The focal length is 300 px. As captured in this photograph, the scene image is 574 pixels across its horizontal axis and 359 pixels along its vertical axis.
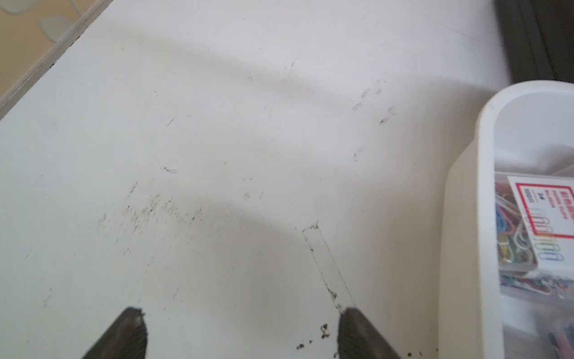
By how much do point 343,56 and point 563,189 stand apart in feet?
0.61

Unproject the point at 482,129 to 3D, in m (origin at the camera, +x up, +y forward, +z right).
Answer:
(0.026, 0.182, 0.105)

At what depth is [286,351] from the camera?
0.628 ft

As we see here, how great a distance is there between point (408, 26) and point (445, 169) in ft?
0.51

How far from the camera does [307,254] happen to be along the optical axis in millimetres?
217

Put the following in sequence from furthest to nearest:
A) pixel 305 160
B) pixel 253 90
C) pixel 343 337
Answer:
pixel 253 90 > pixel 305 160 > pixel 343 337

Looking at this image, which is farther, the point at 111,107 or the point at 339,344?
the point at 111,107

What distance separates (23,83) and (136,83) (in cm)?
16.9

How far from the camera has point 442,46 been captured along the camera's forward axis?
314 mm

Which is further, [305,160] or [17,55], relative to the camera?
[17,55]

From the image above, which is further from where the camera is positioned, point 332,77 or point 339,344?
point 332,77

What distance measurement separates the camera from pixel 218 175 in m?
0.23

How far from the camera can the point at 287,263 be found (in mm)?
212

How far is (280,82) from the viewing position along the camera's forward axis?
27.8 centimetres

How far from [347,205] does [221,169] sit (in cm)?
9.9

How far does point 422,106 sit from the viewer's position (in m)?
0.28

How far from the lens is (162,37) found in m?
0.29

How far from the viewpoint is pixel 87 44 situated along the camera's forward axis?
0.920 feet

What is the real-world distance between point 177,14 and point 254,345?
307mm

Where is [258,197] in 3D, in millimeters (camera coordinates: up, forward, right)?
(-12, 230, -23)

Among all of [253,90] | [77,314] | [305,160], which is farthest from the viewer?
[253,90]

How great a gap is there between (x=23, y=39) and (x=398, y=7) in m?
0.42

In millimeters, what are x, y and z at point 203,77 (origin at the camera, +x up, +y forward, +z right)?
(91, 274, -81)
